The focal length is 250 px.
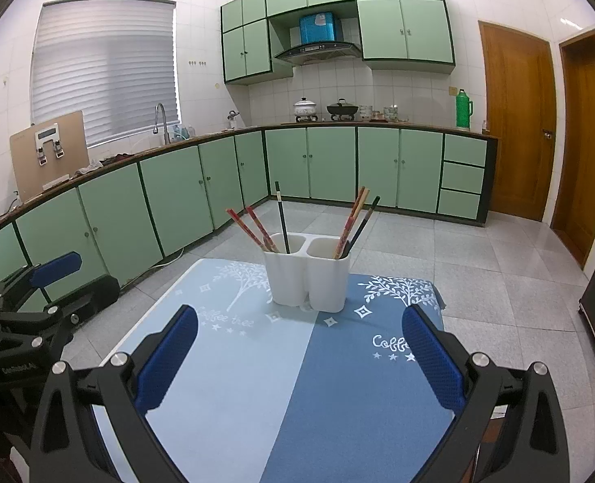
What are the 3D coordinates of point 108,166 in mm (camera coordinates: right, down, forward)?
(-1080, -424, 1072)

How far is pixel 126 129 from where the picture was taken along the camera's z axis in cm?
152.6

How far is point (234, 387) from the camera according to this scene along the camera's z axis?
0.315 m

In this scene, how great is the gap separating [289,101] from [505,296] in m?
2.768

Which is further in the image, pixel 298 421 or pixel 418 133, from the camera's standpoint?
pixel 418 133

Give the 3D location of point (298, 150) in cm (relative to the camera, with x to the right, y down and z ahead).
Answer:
(0.8, -84.9, 223.1)

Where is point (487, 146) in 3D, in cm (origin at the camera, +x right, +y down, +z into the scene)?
(146.7, -72.9, 141.0)

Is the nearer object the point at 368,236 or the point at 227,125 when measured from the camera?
the point at 368,236

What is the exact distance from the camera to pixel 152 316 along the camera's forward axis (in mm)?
449

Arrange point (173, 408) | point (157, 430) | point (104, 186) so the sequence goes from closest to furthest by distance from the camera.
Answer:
1. point (157, 430)
2. point (173, 408)
3. point (104, 186)

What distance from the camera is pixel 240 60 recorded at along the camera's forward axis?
2092 millimetres

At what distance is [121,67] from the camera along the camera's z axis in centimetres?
126.3

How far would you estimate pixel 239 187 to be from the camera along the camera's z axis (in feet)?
7.024

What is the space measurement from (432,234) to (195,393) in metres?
1.857

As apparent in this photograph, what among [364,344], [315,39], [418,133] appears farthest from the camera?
[315,39]

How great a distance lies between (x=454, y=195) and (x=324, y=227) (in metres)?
1.129

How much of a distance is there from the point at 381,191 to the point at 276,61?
66.35 inches

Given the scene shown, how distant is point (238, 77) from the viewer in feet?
7.224

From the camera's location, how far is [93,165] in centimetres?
107.0

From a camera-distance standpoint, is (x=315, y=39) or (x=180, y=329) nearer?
(x=180, y=329)

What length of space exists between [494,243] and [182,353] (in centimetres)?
210.3

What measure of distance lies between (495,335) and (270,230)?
1696 mm

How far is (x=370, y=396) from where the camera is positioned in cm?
28.5
